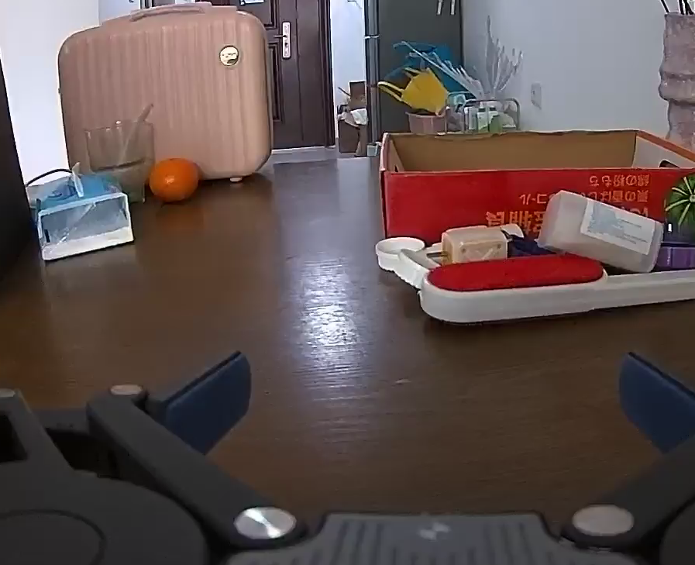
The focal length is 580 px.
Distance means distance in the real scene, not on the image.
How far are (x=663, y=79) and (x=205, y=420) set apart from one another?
37.16 inches

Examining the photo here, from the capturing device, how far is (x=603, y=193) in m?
0.469

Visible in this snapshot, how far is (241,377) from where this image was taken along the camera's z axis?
13.1cm

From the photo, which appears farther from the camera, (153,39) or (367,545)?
(153,39)

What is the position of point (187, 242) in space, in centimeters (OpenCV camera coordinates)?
(-16.4, -3.7, 57.6)

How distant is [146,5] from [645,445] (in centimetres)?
406.6

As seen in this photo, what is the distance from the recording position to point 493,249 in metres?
0.415

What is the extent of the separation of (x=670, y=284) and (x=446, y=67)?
251.9cm

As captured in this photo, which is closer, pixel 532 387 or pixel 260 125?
pixel 532 387

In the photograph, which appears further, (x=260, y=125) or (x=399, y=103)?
(x=399, y=103)

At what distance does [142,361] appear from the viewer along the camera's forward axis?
0.361 m

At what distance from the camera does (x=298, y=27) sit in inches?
183.77

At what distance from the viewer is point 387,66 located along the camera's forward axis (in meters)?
3.166

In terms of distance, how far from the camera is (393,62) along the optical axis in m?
3.142

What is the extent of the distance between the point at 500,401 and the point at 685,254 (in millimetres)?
214

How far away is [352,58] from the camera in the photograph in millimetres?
4742

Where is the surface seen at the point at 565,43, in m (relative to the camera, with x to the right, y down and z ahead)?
(0.732, -0.808, 1.747)
